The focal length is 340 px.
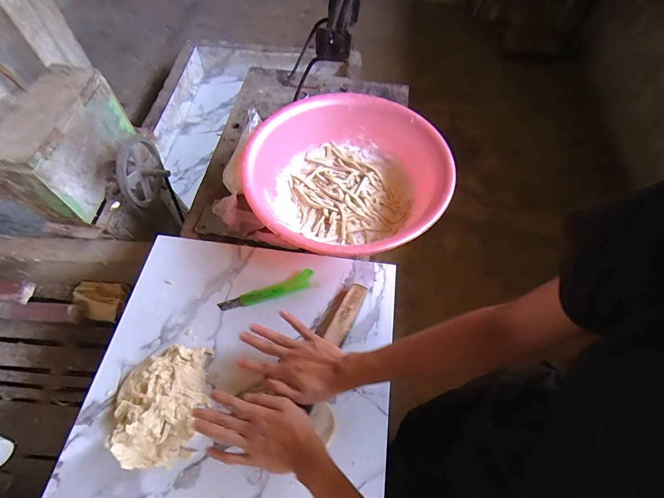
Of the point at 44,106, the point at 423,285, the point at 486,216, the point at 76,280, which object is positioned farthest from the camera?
the point at 486,216

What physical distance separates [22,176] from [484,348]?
0.985m

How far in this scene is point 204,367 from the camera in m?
0.586

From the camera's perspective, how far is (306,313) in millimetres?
655

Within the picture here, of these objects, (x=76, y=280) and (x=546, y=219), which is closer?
(x=76, y=280)

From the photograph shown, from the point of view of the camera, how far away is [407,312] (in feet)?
5.040

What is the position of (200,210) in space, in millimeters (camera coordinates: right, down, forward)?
(-289, -85, 752)

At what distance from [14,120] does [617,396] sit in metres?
1.175

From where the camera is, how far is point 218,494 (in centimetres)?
50.0

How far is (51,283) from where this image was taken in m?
1.058

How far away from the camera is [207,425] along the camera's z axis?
484 millimetres

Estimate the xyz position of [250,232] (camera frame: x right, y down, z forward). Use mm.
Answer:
(-174, -35, 727)

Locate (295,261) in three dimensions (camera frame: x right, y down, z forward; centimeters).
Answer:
(-7.3, 2.5, 68.1)

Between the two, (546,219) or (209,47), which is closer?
(546,219)

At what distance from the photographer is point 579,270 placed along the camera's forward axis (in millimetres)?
301

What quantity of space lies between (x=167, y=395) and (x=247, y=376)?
12.4 centimetres

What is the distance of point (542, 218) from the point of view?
5.921 feet

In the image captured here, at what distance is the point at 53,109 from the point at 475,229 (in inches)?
67.68

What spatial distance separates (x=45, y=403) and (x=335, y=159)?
1002 millimetres

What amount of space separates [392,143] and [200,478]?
29.97 inches

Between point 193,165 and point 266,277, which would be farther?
point 193,165

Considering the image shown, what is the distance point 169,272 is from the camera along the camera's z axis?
0.675 metres

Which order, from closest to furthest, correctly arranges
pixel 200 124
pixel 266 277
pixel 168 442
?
pixel 168 442 → pixel 266 277 → pixel 200 124
